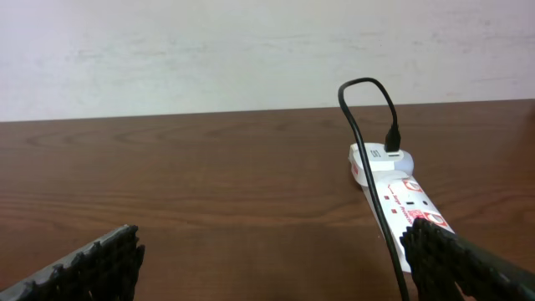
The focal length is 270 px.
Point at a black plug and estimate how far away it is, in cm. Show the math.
Location: (393, 141)
Endpoints: (391, 151), (394, 124)
Span in pixels = √((394 − 391)² + (151 − 124)²) = 27 px
Real span ≈ 3.4 cm
Distance from the camera = focal length × real span / span in pixels = 270 × 3.4 / 27 = 34.0 cm
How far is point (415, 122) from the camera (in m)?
0.52
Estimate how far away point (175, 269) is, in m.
0.28
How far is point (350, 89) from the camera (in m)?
0.59
